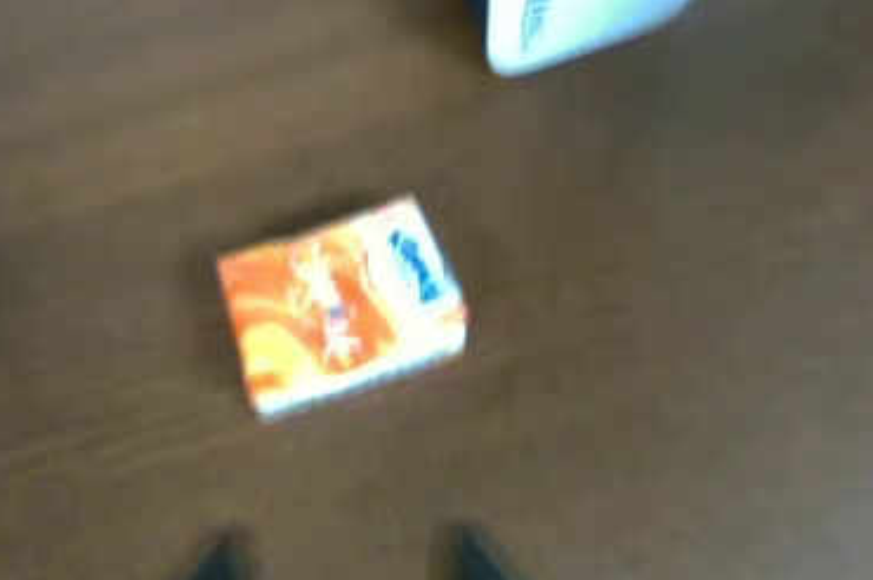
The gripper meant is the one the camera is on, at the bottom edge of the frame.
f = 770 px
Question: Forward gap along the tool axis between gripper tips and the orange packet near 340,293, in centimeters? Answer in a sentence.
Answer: The approach depth from the fingertips to the orange packet near 340,293 is about 15.2 cm.

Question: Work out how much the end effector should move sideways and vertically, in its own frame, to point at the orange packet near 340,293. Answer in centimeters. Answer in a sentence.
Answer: The sideways and vertical offset from the gripper's axis to the orange packet near 340,293 is 0.3 cm left and 3.8 cm down.

